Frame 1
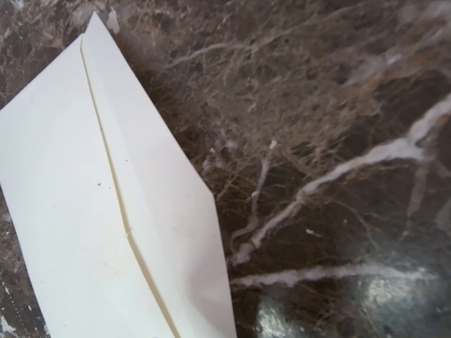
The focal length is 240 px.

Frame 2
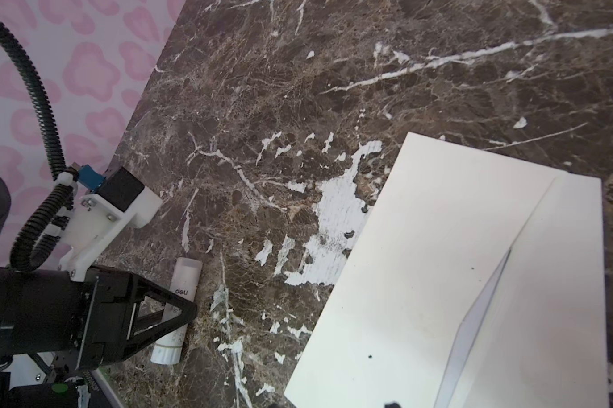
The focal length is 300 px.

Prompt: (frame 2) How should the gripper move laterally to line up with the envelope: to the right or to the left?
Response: right

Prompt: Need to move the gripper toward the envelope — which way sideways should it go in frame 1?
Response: left

